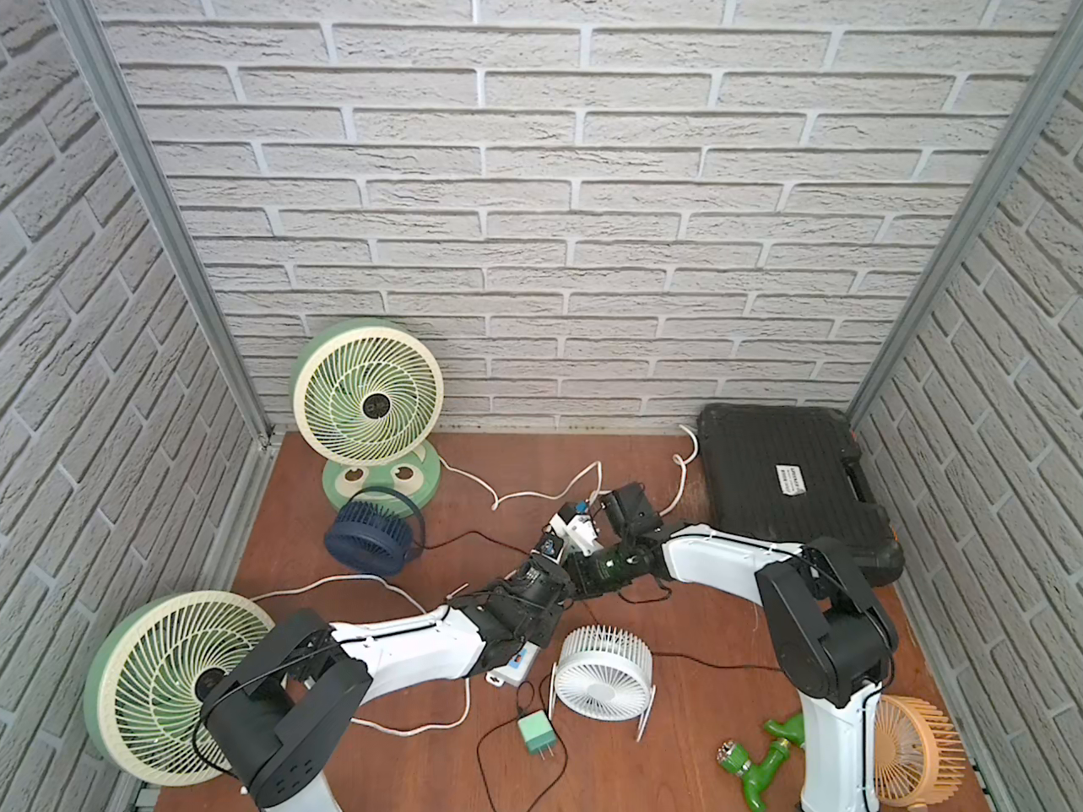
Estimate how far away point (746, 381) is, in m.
1.178
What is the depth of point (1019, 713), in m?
0.833
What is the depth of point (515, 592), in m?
0.711
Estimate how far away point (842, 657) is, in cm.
54.4
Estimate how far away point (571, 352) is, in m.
1.126
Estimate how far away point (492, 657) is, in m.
0.657
